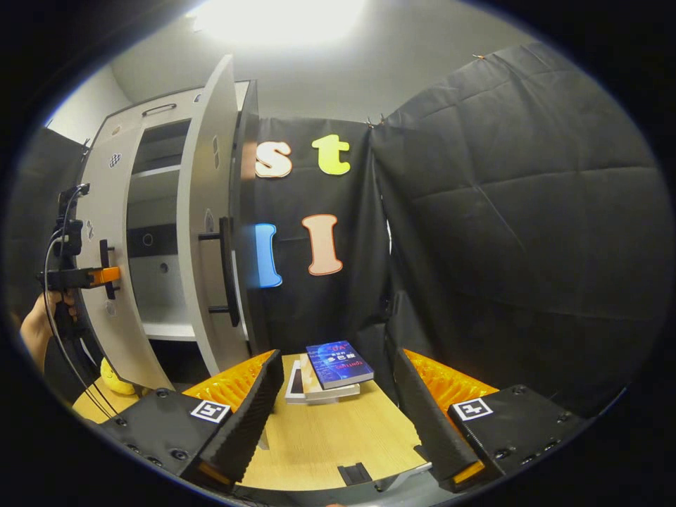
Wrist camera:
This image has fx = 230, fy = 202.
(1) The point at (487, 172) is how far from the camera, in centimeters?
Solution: 50.7 cm.
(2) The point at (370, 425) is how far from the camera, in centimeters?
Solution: 44.4 cm.
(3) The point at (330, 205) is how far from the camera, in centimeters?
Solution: 104.7 cm.
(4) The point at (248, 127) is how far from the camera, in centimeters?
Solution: 45.4 cm.
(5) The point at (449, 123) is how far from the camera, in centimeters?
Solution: 58.8 cm.
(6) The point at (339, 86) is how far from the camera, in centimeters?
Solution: 105.4 cm.
